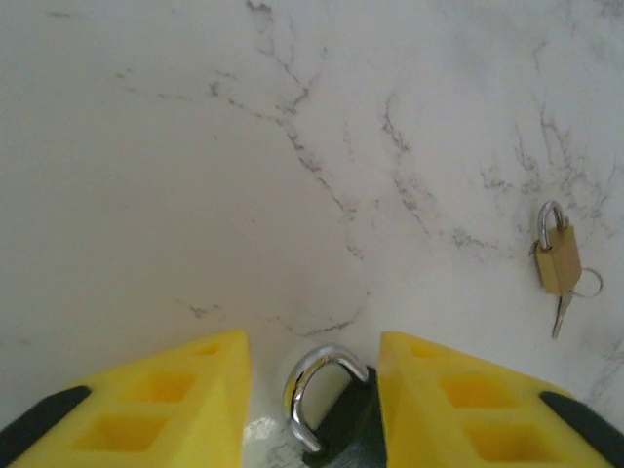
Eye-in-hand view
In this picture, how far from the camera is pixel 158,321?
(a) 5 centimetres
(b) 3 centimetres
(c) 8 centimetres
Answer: c
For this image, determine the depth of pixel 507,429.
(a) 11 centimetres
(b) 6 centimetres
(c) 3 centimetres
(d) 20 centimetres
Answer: b
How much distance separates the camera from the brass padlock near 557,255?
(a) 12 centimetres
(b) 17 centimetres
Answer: b
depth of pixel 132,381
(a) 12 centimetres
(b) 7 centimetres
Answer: b
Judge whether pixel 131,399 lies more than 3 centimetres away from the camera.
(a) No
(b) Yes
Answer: b
